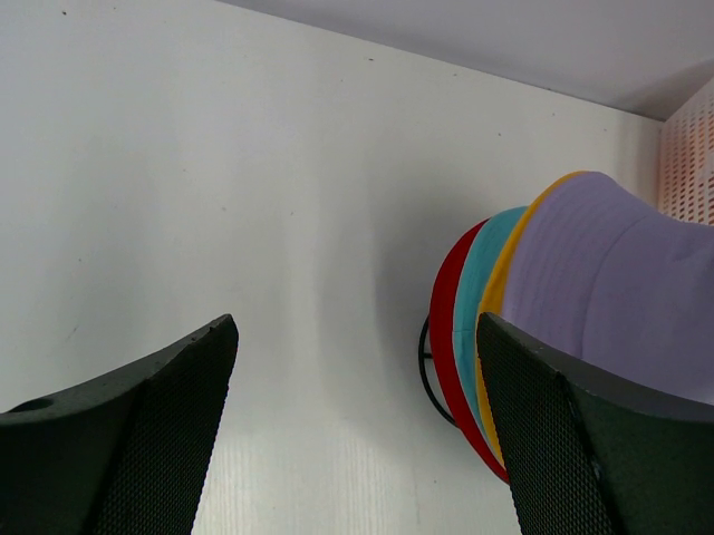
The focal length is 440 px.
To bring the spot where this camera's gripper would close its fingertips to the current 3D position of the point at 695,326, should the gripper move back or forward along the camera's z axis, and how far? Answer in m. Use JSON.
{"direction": "forward", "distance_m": 0.047}

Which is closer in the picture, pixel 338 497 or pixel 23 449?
pixel 23 449

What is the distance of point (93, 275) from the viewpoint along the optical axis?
320 mm

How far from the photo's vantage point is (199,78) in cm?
39.4

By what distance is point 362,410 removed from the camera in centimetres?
37.2

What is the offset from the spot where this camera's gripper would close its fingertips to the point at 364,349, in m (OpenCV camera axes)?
(0.007, 0.056, 0.239)

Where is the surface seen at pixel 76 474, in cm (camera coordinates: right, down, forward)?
(-4.3, 3.2, 6.5)

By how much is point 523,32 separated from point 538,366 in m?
0.525

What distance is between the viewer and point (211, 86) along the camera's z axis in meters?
0.397

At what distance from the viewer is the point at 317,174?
0.414m

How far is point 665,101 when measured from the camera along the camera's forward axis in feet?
2.114

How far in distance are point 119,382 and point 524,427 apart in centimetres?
9.3

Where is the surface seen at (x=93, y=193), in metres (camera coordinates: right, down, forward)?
(-0.204, -0.056, 0.336)

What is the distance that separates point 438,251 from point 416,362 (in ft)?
0.382

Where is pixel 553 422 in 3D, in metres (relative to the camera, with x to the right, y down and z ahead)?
(0.041, 0.033, 0.091)

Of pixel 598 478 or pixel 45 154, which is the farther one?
pixel 45 154

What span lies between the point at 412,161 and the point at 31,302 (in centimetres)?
35.4

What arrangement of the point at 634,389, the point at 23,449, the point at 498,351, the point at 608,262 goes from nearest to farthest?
1. the point at 23,449
2. the point at 634,389
3. the point at 498,351
4. the point at 608,262

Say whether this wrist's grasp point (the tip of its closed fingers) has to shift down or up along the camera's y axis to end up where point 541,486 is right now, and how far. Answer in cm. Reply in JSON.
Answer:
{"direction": "down", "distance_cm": 3.2}

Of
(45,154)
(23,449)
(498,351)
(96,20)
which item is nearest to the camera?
(23,449)

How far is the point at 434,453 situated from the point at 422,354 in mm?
87

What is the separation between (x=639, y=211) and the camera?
0.271 m

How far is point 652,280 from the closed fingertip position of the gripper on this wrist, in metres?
0.170

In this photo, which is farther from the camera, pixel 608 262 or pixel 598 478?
pixel 608 262

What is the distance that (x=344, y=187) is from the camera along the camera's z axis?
1.386 ft

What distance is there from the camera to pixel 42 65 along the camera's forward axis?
1.139 feet

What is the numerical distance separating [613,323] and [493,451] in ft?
0.384
